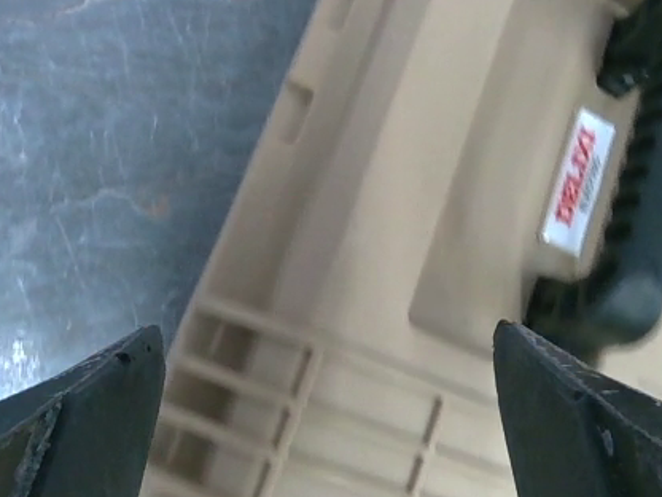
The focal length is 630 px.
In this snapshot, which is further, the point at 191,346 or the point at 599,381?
the point at 191,346

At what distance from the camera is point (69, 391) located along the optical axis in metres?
0.102

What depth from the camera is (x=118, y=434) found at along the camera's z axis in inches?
4.67

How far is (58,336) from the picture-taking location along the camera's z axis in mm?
366

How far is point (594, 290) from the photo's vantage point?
7.43 inches

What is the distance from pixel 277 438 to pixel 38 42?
1.014 ft

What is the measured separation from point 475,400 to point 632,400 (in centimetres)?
11.5

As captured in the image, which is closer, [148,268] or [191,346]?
[191,346]

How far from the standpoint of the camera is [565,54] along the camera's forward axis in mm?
255

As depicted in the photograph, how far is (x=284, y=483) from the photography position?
18.5cm

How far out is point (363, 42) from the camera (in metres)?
0.229

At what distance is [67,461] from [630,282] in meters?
0.155

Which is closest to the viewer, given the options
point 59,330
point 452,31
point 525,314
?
point 452,31

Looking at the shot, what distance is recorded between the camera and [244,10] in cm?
42.1

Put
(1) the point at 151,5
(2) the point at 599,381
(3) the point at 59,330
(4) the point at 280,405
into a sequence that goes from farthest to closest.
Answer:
(1) the point at 151,5 → (3) the point at 59,330 → (4) the point at 280,405 → (2) the point at 599,381

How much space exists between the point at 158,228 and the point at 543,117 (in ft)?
0.794

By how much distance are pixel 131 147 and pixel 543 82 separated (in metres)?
0.251

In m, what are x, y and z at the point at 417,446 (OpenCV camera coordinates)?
(0.028, 0.064, 0.199)

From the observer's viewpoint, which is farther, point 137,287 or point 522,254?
point 137,287

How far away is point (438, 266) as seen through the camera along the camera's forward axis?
0.222m

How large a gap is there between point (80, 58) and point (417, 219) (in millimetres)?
276

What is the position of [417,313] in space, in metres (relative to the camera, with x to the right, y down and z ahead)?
(0.029, 0.022, 0.210)

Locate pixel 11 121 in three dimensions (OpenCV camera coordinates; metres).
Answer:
(-0.188, -0.075, 0.368)
